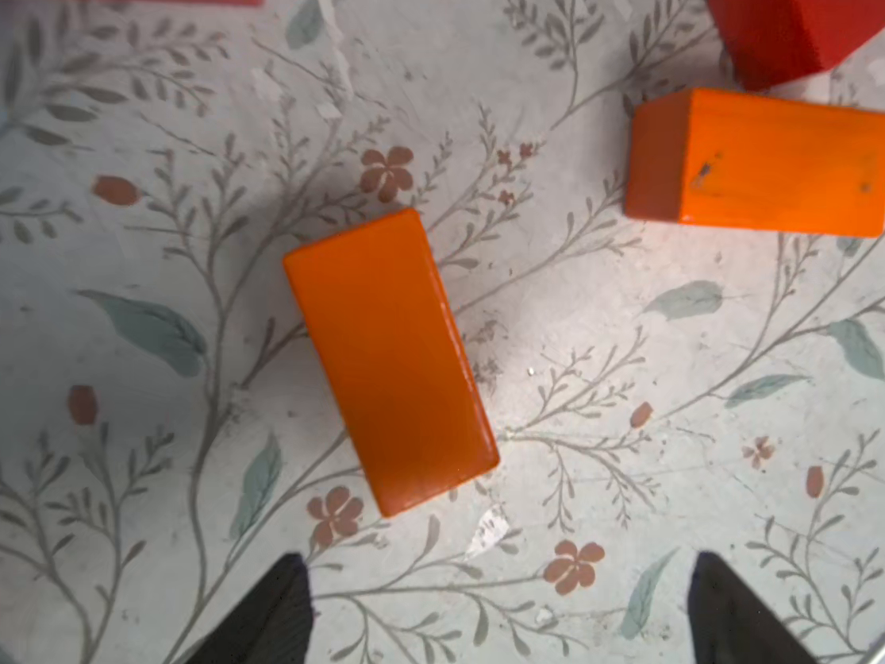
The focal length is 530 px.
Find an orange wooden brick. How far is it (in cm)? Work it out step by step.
Pixel: (389, 360)
Edge pixels: (347, 231), (445, 493)
Apparent span = sqrt((445 - 347)^2 + (493 - 231)^2) = 280 px
Real span ≈ 5.8 cm
Depth = focal length * real span / apparent span = 530 * 5.8 / 280 = 11.0 cm
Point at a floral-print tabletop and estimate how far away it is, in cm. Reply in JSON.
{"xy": [641, 460], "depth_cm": 16.2}
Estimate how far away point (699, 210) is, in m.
0.124
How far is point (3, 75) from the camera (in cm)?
11.5
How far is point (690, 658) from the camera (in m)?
0.175
